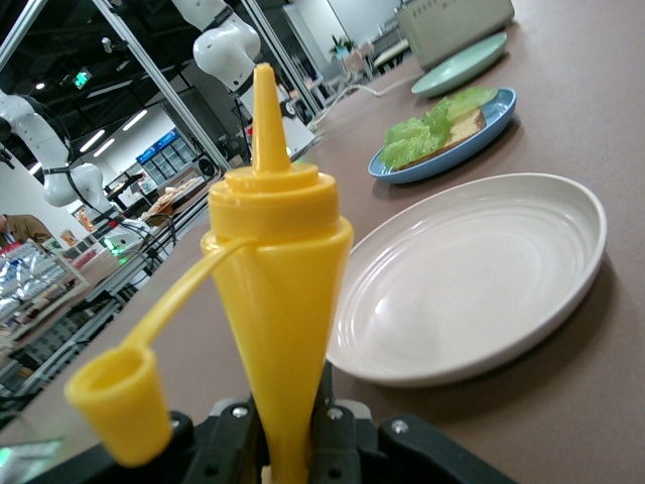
What distance separates the bottle at 277,272 from the camera? Answer in a sentence. Don't guess: give "none" if it isn't shown. The depth of the bottle at 277,272 is 3.8 inches.
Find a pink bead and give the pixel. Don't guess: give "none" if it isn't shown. none
